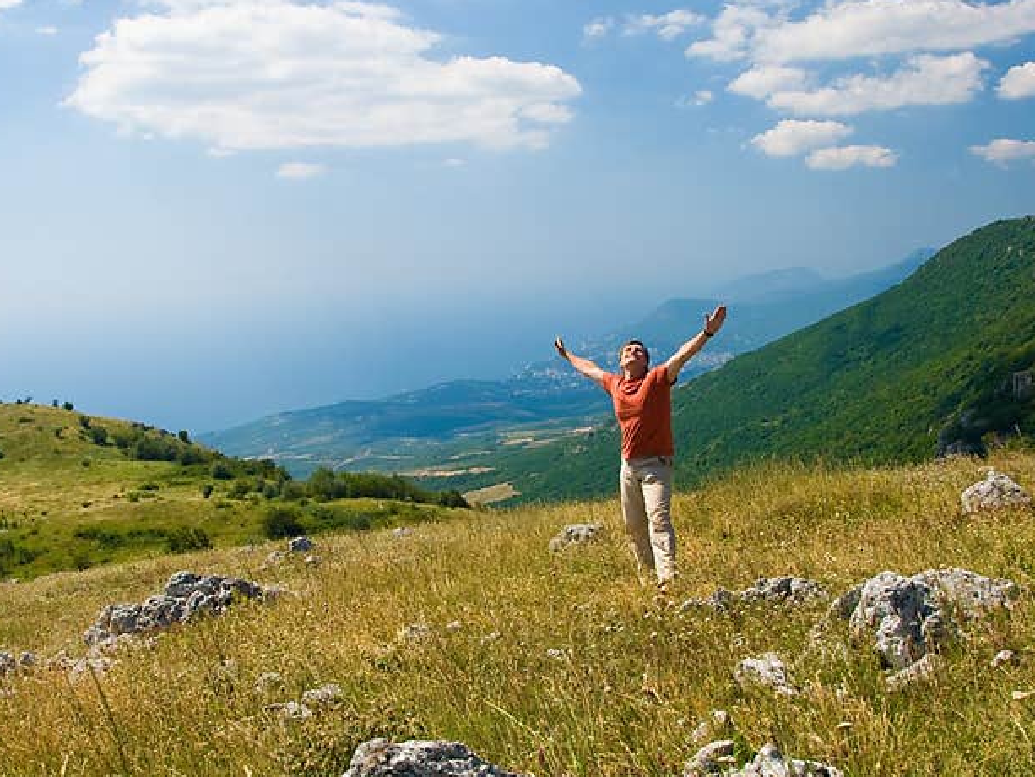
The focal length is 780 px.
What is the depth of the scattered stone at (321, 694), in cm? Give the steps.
Opposite edges: (300, 700), (343, 691)
Physical size: about 32.1 cm
Apparent size = sqrt((343 - 300)^2 + (700 - 691)^2) = 44 px
Depth = focal length * physical size / apparent size = 780 * 32.1 / 44 = 569.0 cm
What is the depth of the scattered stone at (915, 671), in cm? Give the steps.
Opposite edges: (888, 688), (939, 660)
Physical size: about 33.9 cm
Apparent size = sqrt((939 - 888)^2 + (688 - 660)^2) = 58 px
Depth = focal length * physical size / apparent size = 780 * 33.9 / 58 = 455.9 cm
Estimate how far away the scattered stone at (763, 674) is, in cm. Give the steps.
Opposite edges: (734, 674), (798, 690)
Physical size: about 41.4 cm
Apparent size = sqrt((798 - 734)^2 + (690 - 674)^2) = 66 px
Depth = focal length * physical size / apparent size = 780 * 41.4 / 66 = 489.3 cm
